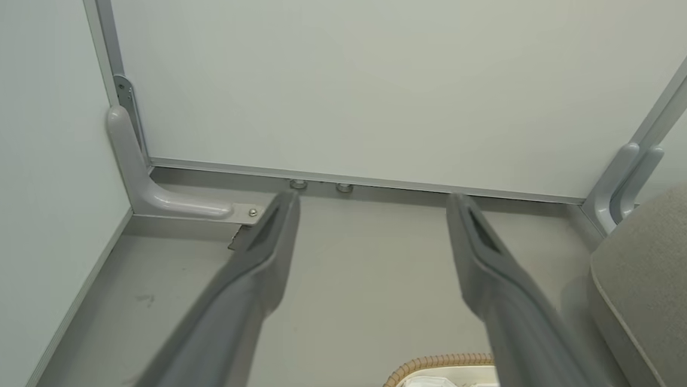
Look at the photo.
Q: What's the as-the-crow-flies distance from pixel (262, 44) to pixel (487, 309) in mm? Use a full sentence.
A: The distance of pixel (262, 44) from pixel (487, 309) is about 579 mm.
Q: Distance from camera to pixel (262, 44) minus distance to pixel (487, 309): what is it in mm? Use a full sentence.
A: Depth-wise, pixel (262, 44) exceeds pixel (487, 309) by 492 mm.
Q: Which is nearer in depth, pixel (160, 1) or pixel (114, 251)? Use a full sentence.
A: For pixel (160, 1) versus pixel (114, 251), closer to the camera is pixel (160, 1).
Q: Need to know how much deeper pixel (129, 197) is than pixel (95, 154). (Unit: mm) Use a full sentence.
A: The extra depth of pixel (129, 197) over pixel (95, 154) is 101 mm.
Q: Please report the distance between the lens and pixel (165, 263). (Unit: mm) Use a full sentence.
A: By my estimate, pixel (165, 263) is 635 mm from the camera.
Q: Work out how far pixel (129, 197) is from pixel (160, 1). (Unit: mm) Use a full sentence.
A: The distance from pixel (129, 197) to pixel (160, 1) is 298 mm.
